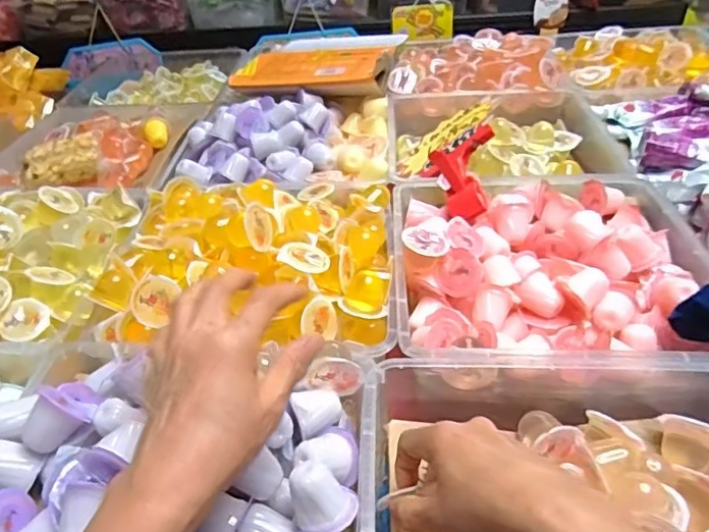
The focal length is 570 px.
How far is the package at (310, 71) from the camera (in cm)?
97.2
